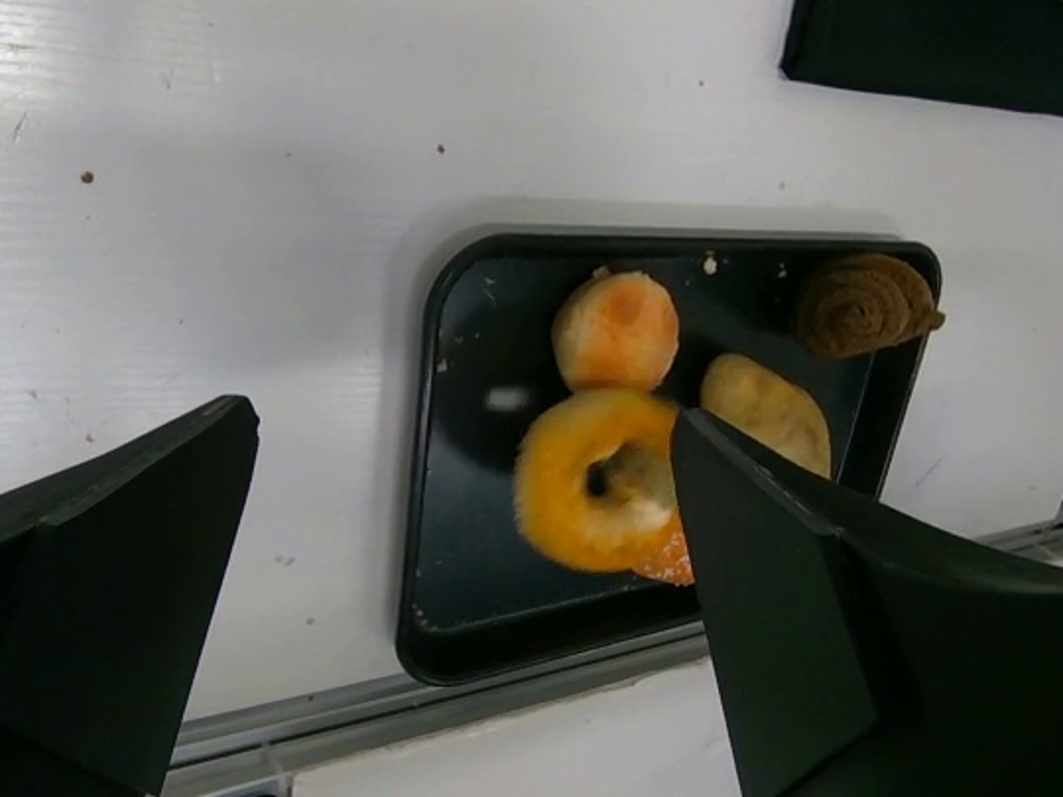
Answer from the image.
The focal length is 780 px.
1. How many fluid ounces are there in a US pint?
There are 16 US fluid ounces in a US pint.
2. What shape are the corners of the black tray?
The tray's corners are rounded.
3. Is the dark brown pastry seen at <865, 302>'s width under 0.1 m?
Yes.
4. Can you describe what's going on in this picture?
A dark gripper with two pointed fingers is positioned over a tray of assorted baked goods, partly blocking the view of some of them. The tray sits on a white surface dotted with a few crumbs and small specks.
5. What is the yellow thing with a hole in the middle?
A bagel or doughnut
